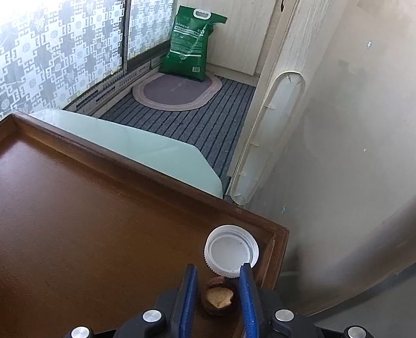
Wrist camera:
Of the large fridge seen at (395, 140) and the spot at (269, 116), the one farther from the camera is the spot at (269, 116).
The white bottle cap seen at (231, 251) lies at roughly 12.5 centimetres from the camera.
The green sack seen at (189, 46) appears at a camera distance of 118.8 centimetres.
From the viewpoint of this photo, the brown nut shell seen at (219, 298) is 10.9 centimetres away.
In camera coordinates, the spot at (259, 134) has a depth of 55.5 centimetres.
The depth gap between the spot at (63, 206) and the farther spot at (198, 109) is 92.9 centimetres.
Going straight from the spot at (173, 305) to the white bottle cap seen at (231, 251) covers 5.2 centimetres.
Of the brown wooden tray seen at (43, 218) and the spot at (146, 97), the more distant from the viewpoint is the spot at (146, 97).
